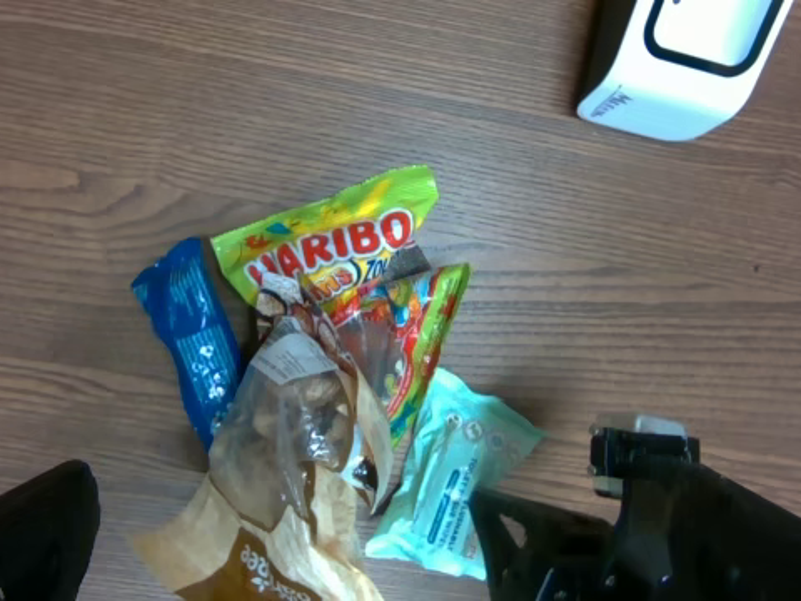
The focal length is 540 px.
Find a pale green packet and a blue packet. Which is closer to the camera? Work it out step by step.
Pale green packet: pixel (476, 439), depth ≈ 35.8 cm
Blue packet: pixel (171, 284), depth ≈ 30.5 cm
Comparison: 30.5 < 35.8
Closer to the camera: blue packet
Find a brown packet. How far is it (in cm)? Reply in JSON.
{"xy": [261, 541], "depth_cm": 27.7}
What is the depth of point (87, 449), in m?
0.350
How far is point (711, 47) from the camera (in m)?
0.312
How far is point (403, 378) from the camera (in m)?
0.328
